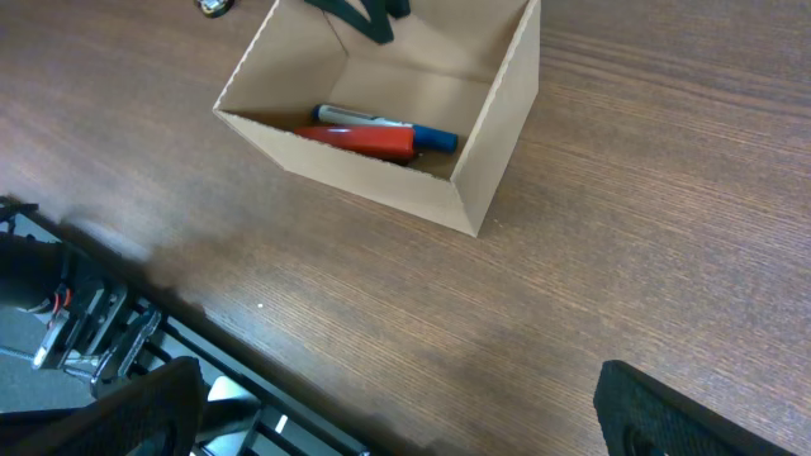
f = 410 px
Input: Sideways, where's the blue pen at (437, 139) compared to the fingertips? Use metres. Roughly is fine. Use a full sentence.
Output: Lining my fingers up with the blue pen at (437, 139) takes a sideways move of 0.03 metres to the right.
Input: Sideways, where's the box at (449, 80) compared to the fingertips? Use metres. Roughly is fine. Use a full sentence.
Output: Lining my fingers up with the box at (449, 80) takes a sideways move of 0.04 metres to the right.
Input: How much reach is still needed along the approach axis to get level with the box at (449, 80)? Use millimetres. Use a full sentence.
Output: Only counting the approach direction, the box at (449, 80) is forward of the fingertip plane by 314 millimetres.
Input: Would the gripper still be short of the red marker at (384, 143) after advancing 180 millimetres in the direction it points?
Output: Yes
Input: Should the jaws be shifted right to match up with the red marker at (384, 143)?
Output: No
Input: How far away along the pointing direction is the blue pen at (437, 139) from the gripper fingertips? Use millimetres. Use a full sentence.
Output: The approach depth from the fingertips to the blue pen at (437, 139) is about 264 millimetres.
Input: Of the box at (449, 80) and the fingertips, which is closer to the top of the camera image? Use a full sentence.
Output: The box at (449, 80) is closer to the top edge than the fingertips.
